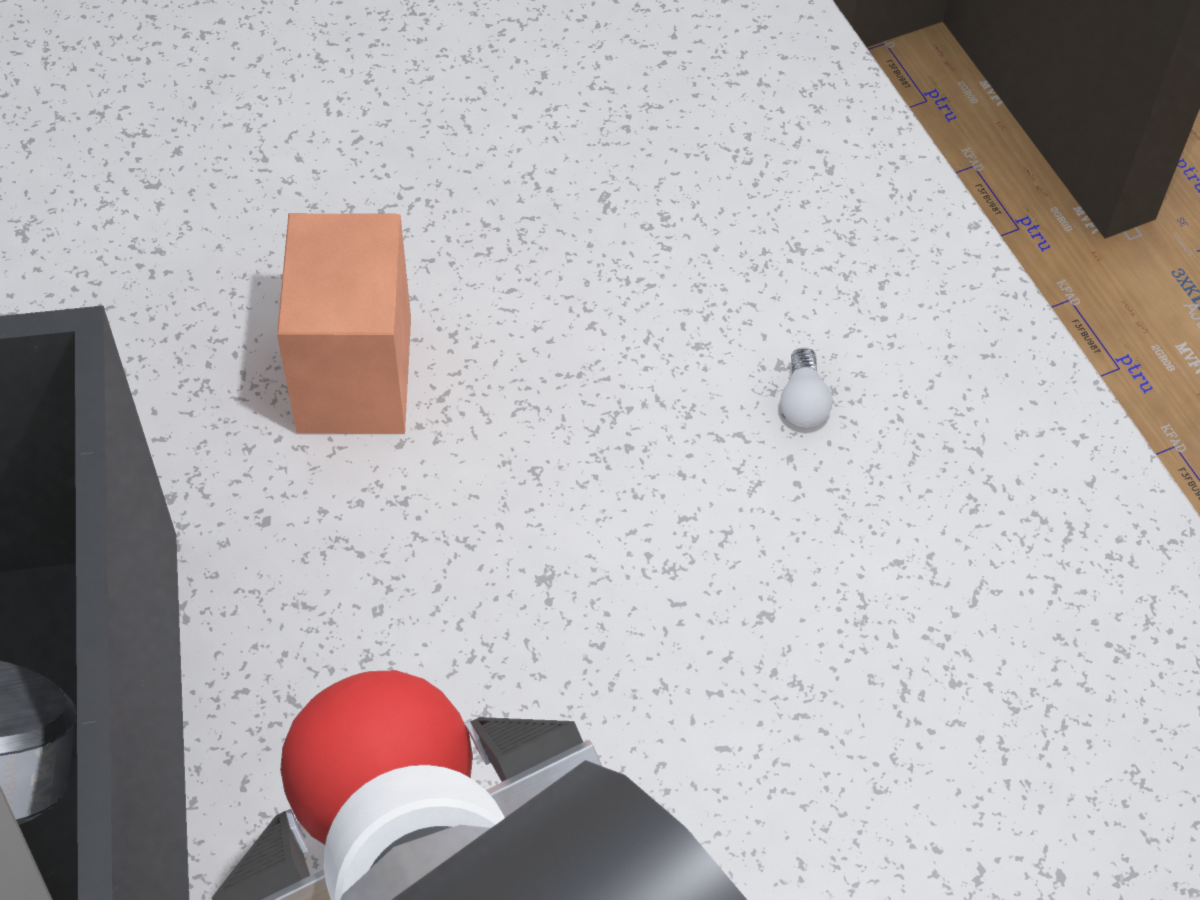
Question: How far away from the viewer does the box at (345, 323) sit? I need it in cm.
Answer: Somewhere near 85.8 cm.

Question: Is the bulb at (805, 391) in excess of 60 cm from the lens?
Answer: Yes.

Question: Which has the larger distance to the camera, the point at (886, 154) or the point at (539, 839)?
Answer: That's the point at (886, 154).

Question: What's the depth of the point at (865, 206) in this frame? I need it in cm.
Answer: Maybe 99.8 cm.

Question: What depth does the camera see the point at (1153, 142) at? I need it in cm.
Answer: That's 177.1 cm.

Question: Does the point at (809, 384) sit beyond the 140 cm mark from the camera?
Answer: No.

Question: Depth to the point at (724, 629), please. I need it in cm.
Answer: Looks like 87.2 cm.

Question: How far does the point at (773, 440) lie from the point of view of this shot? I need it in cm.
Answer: I'd say 92.4 cm.

